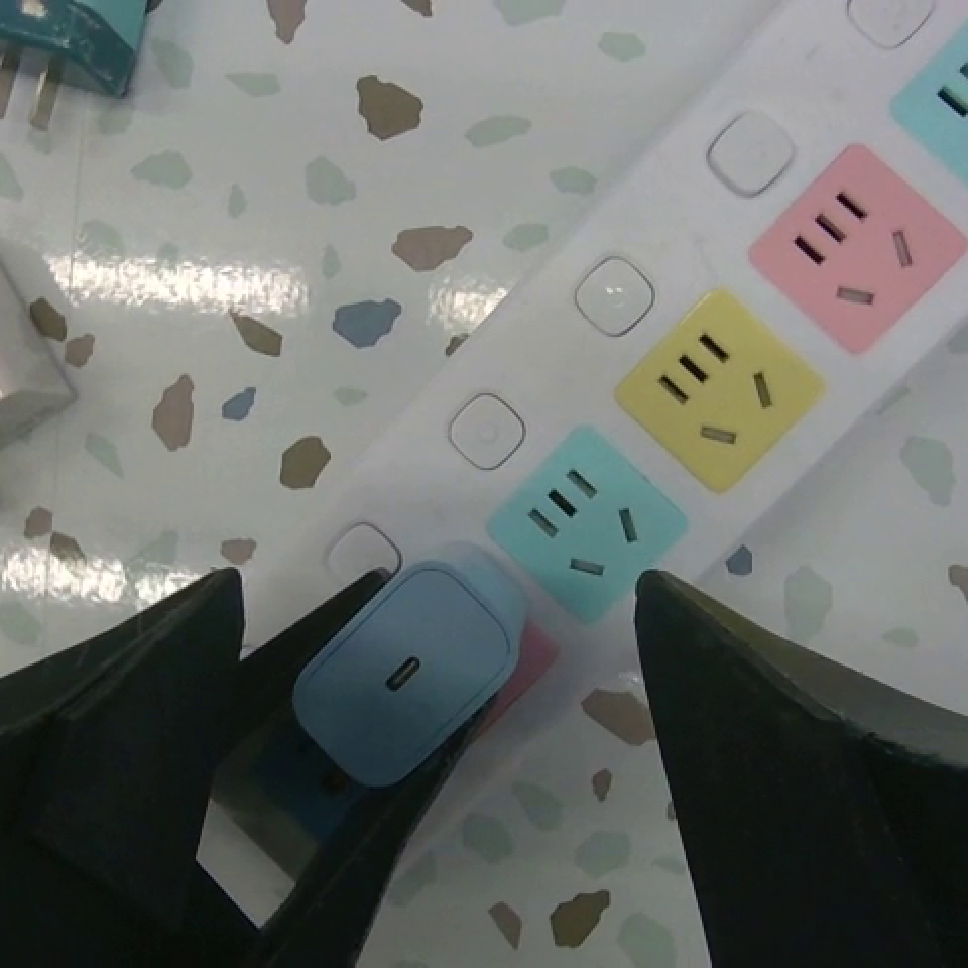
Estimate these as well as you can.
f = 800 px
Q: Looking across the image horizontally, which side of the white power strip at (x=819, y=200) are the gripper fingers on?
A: Left.
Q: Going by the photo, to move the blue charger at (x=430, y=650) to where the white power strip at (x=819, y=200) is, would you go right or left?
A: Right.
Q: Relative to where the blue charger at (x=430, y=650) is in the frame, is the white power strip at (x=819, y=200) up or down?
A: Up.
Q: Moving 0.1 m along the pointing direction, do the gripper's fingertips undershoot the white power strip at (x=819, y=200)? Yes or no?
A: No.
